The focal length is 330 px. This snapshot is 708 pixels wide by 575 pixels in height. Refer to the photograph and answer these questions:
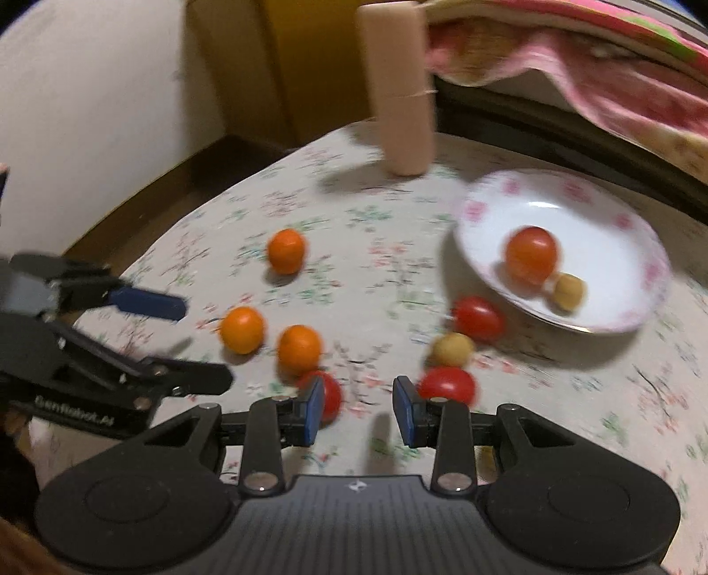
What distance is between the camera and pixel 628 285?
189mm

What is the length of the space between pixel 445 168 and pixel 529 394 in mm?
262

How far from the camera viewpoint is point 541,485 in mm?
50

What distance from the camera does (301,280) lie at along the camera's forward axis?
263mm

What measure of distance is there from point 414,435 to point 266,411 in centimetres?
4.5

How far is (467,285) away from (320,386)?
15.2cm

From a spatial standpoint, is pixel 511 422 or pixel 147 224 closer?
pixel 511 422

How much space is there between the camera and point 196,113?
833mm

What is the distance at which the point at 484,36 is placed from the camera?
9.40 inches

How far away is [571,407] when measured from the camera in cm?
16.1

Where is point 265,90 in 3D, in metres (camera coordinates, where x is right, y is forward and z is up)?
(-0.217, 0.631, 0.509)

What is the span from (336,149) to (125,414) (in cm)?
39.0

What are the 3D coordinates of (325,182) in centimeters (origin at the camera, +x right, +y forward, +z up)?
(-3.6, 34.9, 14.0)

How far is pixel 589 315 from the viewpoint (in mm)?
186

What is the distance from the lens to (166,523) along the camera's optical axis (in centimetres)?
3.9

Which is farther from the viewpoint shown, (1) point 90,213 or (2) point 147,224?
(2) point 147,224

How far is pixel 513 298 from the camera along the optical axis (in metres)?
0.179

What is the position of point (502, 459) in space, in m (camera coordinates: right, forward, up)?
(0.037, 0.072, -0.039)

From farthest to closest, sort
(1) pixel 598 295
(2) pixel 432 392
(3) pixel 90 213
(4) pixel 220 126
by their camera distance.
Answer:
(4) pixel 220 126, (3) pixel 90 213, (1) pixel 598 295, (2) pixel 432 392

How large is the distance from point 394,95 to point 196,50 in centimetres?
91.6

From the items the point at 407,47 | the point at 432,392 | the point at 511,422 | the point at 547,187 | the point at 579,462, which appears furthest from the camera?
the point at 547,187

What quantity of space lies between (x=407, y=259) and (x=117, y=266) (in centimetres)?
103.8

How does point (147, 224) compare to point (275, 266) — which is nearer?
point (275, 266)
